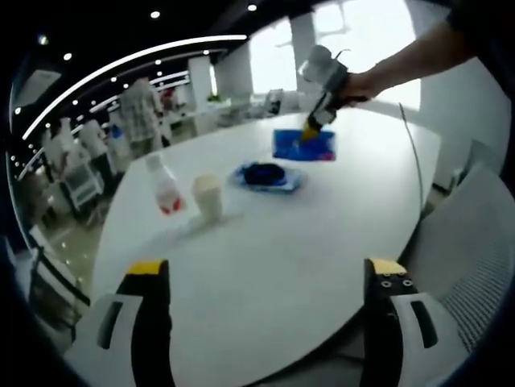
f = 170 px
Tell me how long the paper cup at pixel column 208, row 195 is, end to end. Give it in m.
0.105 metres, roughly.
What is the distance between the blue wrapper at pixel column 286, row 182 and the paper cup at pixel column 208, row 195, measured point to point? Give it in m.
roughly 0.208 metres
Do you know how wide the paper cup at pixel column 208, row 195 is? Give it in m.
I'd say 0.054 metres.
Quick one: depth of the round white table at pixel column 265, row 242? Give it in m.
It's about 0.296 metres away.
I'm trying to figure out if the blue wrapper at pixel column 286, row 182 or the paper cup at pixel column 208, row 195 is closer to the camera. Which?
That would be the paper cup.
